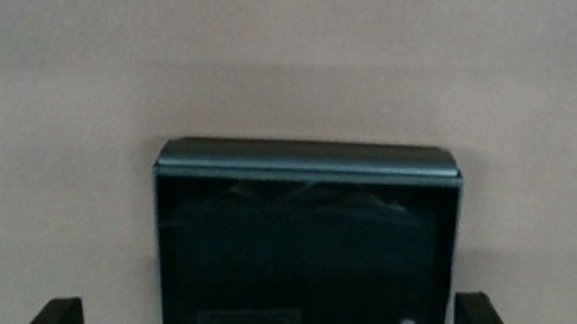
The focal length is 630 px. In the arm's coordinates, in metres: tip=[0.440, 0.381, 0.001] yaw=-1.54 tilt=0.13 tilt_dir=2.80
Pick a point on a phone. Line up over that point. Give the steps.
Phone: pixel (307, 297)
Spot straight below the gripper: (270, 306)
Gap right in the image ≈ 0.010 m
Gap up in the image ≈ 0.012 m
Image right, in the arm's axes = (cos(yaw), sin(yaw)) = (cos(-1.54), sin(-1.54)) = (0.031, -1.000)
Image up, in the arm's axes = (-sin(yaw), cos(yaw)) = (1.000, 0.031)
Move = gap right × image right + gap up × image up = 0.010 × (0.031, -1.000) + 0.012 × (1.000, 0.031) = (0.012, -0.010) m
Target = tip + move = (0.440, 0.381) + (0.012, -0.010) = (0.452, 0.371) m
Distance to move = √(0.012² + (-0.010)²) = 0.016 m
Already lined up (within 0.02 m)? 0.016 < 0.02, so yes
